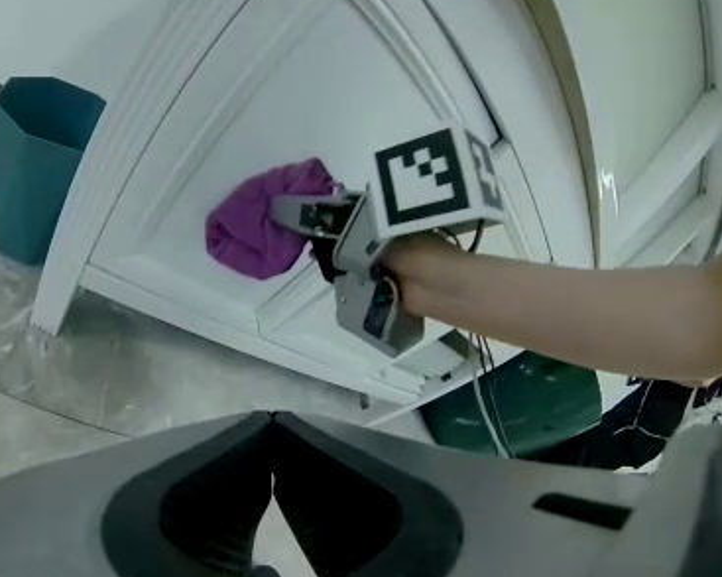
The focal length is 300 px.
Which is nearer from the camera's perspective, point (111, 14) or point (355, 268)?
point (355, 268)

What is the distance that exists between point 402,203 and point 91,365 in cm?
54.4

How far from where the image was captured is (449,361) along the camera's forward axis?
0.824m

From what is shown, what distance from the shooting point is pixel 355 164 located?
12.01 inches

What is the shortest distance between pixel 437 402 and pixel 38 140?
1.544m

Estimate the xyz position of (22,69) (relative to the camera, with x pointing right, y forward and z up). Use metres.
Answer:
(-0.767, 0.297, 0.543)

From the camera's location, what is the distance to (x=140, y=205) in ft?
0.808

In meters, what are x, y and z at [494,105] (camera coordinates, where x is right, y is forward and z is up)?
(0.158, 0.301, 0.194)

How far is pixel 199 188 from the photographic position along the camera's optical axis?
0.262 metres

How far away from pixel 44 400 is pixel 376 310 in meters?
0.500

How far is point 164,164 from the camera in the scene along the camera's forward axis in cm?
22.7

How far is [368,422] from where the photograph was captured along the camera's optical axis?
0.986 meters

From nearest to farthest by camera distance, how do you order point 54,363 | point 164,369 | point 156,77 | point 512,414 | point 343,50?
point 156,77 → point 343,50 → point 54,363 → point 164,369 → point 512,414

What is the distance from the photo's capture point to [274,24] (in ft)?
0.596

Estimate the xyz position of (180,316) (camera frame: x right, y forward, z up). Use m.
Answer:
(-0.263, 0.383, -0.045)

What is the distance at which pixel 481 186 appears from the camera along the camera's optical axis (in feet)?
0.564

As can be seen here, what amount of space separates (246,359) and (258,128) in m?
0.593

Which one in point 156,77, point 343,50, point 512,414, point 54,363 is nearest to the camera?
point 156,77

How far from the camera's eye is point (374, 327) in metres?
0.230

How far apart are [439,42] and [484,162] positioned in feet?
0.499

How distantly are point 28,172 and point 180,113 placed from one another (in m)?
0.276

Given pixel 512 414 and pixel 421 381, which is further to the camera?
pixel 512 414

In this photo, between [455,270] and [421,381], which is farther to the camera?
[421,381]
